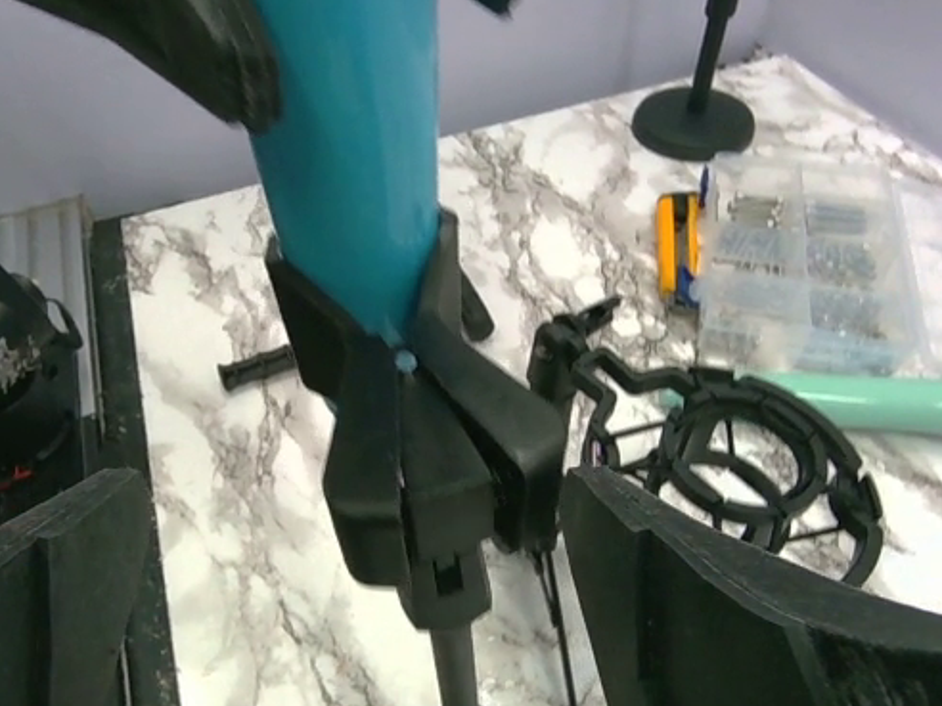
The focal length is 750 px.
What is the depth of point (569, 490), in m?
0.14
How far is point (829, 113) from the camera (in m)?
0.71
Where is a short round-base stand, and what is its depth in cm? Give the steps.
Position in the image: (678, 132)
Edge pixels: (635, 117), (753, 132)
Size in pixels = √((753 − 635)² + (132 − 117)²) = 119 px
Actual size ≈ 10.5 cm
Depth = focal length × actual size ÷ size in pixels = 750 × 10.5 ÷ 119 = 66.2 cm
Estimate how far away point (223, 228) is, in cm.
67.9
